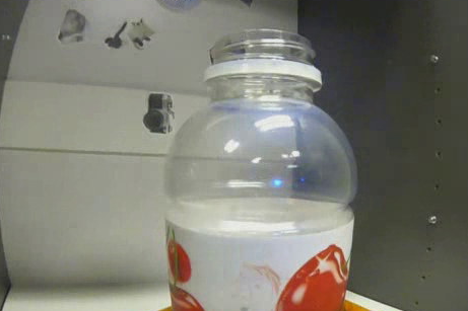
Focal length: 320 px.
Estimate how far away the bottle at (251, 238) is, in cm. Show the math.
Actual span ≈ 5.5 cm
Opposite edges: (166, 238), (350, 238)
Span in pixels = 350 − 166 = 184 px
Depth = focal length × actual span ÷ span in pixels = 320 × 5.5 ÷ 184 = 9.6 cm
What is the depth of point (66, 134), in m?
0.29
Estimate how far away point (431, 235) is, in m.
0.24
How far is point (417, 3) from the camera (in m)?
0.26
